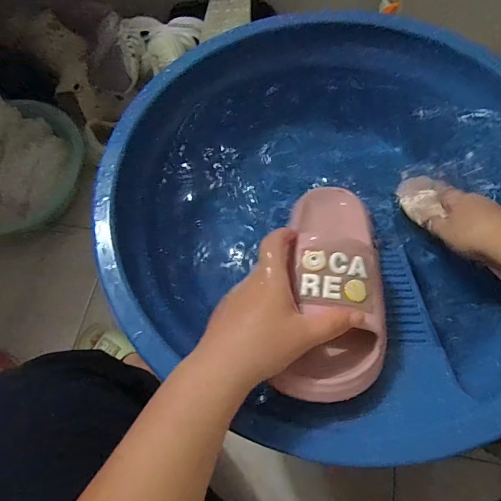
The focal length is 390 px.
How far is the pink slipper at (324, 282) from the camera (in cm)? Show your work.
Opposite edges: (347, 189), (323, 402)
Actual size across the view ≈ 19.6 cm
Apparent size = sqrt((347 - 323)^2 + (402 - 189)^2) = 214 px
Distance = focal length * actual size / apparent size = 390 * 19.6 / 214 = 35.7 cm
